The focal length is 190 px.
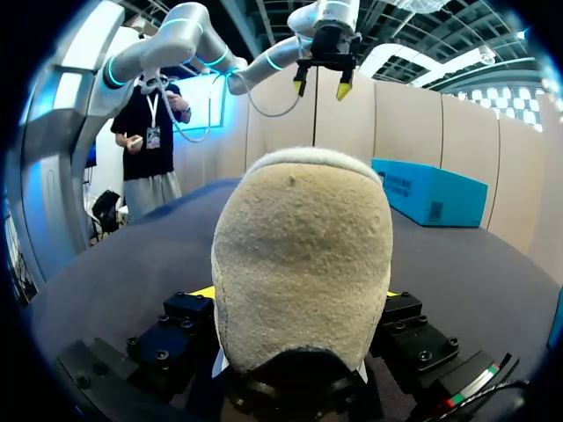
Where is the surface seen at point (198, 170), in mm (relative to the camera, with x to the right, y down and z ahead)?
(-1080, -524, 1855)

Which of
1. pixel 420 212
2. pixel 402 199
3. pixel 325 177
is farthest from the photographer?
pixel 402 199

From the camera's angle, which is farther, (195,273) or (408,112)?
(408,112)

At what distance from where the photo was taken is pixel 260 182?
0.061 metres

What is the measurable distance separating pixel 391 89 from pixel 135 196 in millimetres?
2420

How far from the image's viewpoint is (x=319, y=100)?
4.648ft

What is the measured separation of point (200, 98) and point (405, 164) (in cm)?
202.8

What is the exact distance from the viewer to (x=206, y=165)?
185.8 cm

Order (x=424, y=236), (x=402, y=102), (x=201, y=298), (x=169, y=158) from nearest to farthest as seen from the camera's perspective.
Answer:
(x=201, y=298) < (x=424, y=236) < (x=169, y=158) < (x=402, y=102)

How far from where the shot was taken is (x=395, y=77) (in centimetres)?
350.4

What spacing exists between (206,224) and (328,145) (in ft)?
4.982

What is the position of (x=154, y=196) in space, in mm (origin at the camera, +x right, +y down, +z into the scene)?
(-823, -117, 864)

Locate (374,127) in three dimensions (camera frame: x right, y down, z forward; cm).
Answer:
(86.0, -94.6, 168.6)

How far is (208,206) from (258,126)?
1612 millimetres

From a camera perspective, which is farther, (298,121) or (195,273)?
(298,121)

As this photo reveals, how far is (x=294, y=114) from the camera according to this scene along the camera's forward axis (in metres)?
1.526

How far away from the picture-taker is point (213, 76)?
141.4 centimetres

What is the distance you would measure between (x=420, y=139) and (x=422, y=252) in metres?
1.883

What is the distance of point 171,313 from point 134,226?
0.321m

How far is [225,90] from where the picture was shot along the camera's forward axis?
153.1 centimetres

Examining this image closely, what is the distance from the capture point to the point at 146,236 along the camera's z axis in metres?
0.233

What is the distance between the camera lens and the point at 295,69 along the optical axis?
137.3 centimetres

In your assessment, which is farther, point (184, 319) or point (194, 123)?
point (194, 123)
